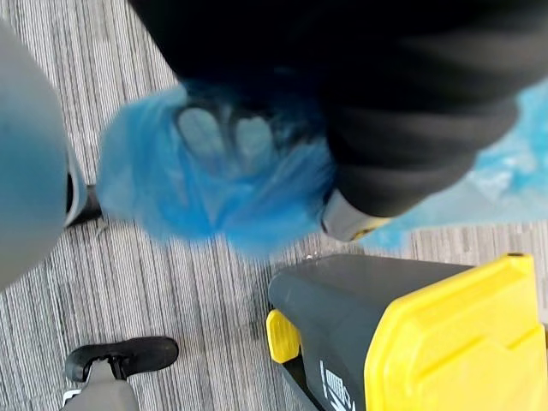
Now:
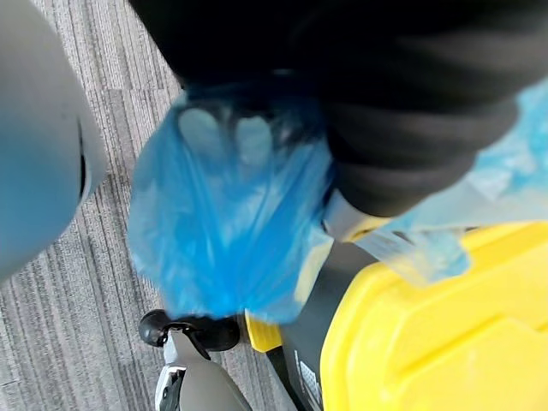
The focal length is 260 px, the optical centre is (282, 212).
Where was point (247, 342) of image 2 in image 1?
[265, 353]
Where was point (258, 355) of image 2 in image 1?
[274, 365]
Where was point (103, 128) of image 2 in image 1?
hidden
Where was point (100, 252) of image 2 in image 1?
[145, 270]
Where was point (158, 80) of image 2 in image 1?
hidden
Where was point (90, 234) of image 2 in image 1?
[138, 255]
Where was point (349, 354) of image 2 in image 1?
[388, 361]
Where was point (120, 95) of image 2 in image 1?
hidden
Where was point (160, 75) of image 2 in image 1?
hidden
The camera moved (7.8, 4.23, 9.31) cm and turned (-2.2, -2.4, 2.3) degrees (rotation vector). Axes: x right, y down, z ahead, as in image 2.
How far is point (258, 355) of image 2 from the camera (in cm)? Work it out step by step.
In image 1: (274, 365)
Lens distortion: small
With the camera's turn undone = (274, 365) rotated by (2.2, 2.4, -2.3) degrees = (291, 352)
Parallax in x = 291 − 258 = 33 px
Pixels from centre = 291 − 282 = 9 px
Depth = (focal length × move right − pixels from centre × move ahead) / parallax = (260 × 7.8 − 9 × 9.31) / 33 = (2028 − 83.79) / 33 = 1944.21 / 33 = 58.9 cm
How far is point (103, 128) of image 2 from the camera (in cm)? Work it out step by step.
In image 1: hidden, so can't triangulate
Estimated depth ≈ 51.0 cm
